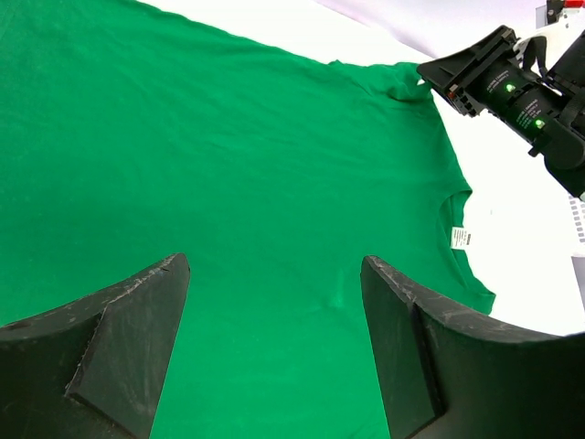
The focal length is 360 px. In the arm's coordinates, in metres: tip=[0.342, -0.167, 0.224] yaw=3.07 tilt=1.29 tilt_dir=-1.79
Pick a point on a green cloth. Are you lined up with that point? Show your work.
Green cloth: at (161, 134)
Going straight down, the gripper lands at: (173, 314)
Error right in the picture ≈ -0.035 m
Error up in the picture ≈ 0.175 m
Picture right, in the arm's axes = (cos(yaw), sin(yaw)) = (cos(3.07), sin(3.07)) = (-0.997, 0.072)
Picture up, in the arm's axes = (-sin(yaw), cos(yaw)) = (-0.072, -0.997)
Move = error right × picture right + error up × picture up = -0.035 × (-0.997, 0.072) + 0.175 × (-0.072, -0.997) = (0.022, -0.177) m
New position = tip + move = (0.342, -0.167) + (0.022, -0.177) = (0.364, -0.344) m
Distance to move = √(0.022² + (-0.177)²) = 0.178 m
Lined up (within 0.02 m)? 0.178 ≥ 0.02, so no
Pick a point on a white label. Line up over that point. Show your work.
White label: at (460, 235)
Going straight down, the gripper lands at: (173, 314)
Error right in the picture ≈ 0.381 m
Error up in the picture ≈ 0.131 m
Picture right, in the arm's axes = (cos(yaw), sin(yaw)) = (cos(3.07), sin(3.07)) = (-0.997, 0.072)
Picture up, in the arm's axes = (-sin(yaw), cos(yaw)) = (-0.072, -0.997)
Move = error right × picture right + error up × picture up = 0.381 × (-0.997, 0.072) + 0.131 × (-0.072, -0.997) = (-0.389, -0.103) m
New position = tip + move = (0.342, -0.167) + (-0.389, -0.103) = (-0.047, -0.270) m
Distance to move = √((-0.389)² + (-0.103)²) = 0.402 m
Lined up to begin with (within 0.02 m)? 0.402 ≥ 0.02, so no
